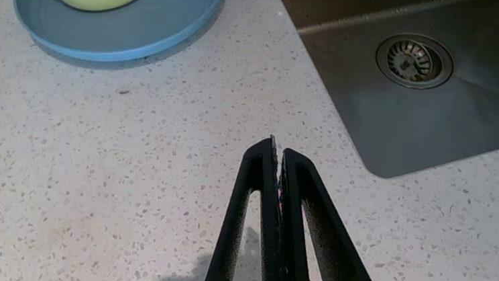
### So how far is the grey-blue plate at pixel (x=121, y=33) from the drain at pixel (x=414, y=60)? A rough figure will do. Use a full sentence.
The grey-blue plate at pixel (x=121, y=33) and the drain at pixel (x=414, y=60) are 48cm apart.

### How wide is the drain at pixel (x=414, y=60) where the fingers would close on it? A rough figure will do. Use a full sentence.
A gripper closing on the drain at pixel (x=414, y=60) needs an opening of about 12cm.

